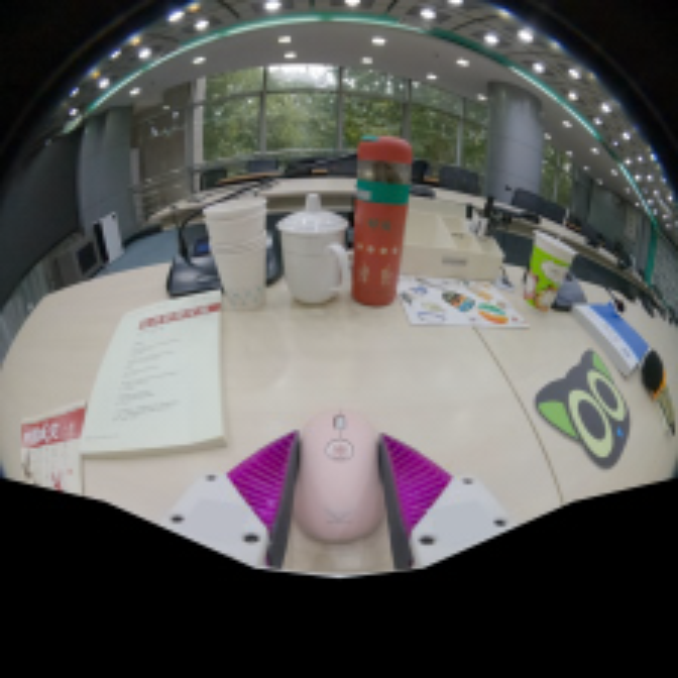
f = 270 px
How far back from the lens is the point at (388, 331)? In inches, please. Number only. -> 12.5
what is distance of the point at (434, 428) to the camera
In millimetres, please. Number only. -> 211
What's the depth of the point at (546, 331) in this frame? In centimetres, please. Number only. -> 33.4
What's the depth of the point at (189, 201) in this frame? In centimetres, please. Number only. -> 139.3
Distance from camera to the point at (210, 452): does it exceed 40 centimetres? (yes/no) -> no
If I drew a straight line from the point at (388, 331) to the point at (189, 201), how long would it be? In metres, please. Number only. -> 1.775
